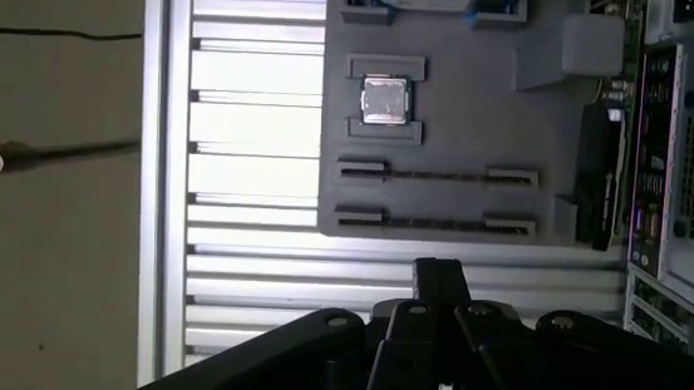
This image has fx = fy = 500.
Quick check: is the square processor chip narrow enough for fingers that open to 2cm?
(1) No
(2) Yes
1
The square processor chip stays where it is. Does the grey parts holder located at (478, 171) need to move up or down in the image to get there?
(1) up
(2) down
1
